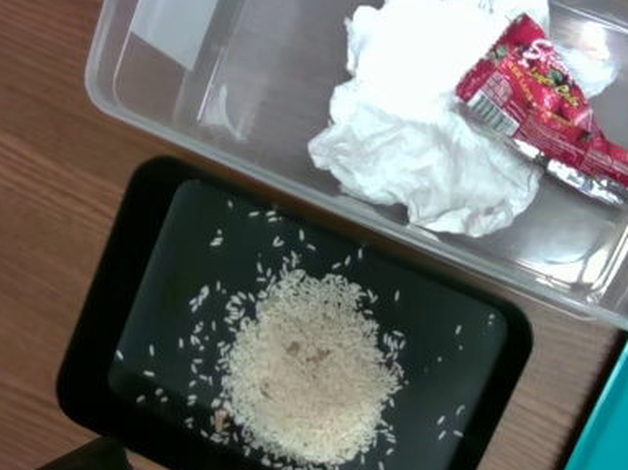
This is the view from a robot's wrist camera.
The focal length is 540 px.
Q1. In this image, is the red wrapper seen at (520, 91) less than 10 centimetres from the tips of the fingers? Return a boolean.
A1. false

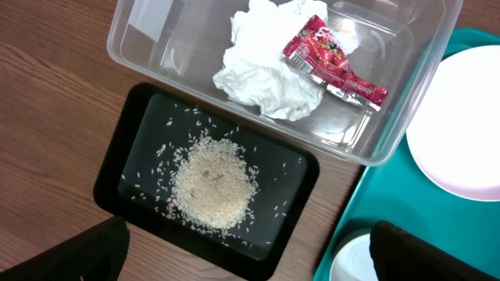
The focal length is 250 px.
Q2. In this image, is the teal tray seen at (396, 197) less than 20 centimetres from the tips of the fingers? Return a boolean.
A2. false

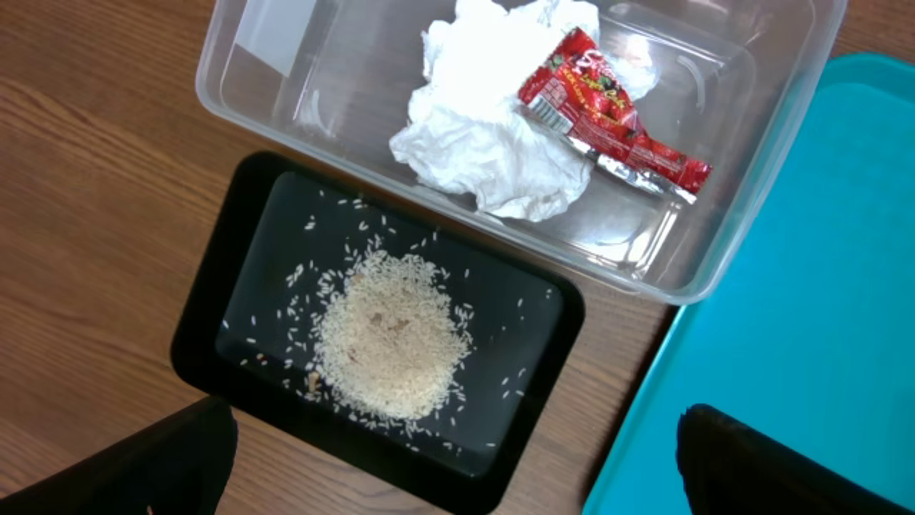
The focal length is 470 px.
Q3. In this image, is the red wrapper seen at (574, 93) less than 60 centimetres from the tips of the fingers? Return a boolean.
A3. true

